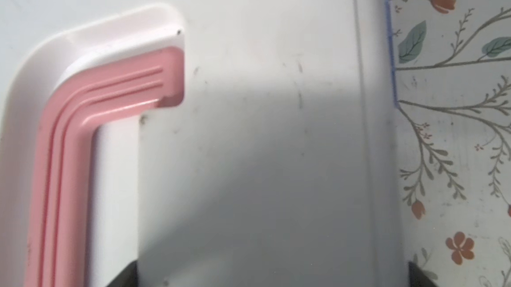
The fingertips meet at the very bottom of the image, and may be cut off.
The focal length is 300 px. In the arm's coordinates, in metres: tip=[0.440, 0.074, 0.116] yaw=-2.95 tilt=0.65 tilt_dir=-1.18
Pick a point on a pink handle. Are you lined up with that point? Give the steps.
Pink handle: pixel (116, 90)
Going straight down, the gripper lands at: (271, 279)
Offset right in the picture ≈ -0.049 m
Offset up in the picture ≈ 0.056 m
Picture right, in the arm's axes = (cos(yaw), sin(yaw)) = (cos(-2.95), sin(-2.95)) = (-0.982, -0.190)
Picture up, in the arm's axes = (-sin(yaw), cos(yaw)) = (0.190, -0.982)
Move = offset right × picture right + offset up × picture up = -0.049 × (-0.982, -0.190) + 0.056 × (0.190, -0.982) = (0.059, -0.046) m
Goal = tip + move = (0.440, 0.074) + (0.059, -0.046) = (0.499, 0.028) m
Length of the move = √(0.059² + (-0.046)²) = 0.075 m
Lined up (within 0.02 m)? 0.075 ≥ 0.02, so no
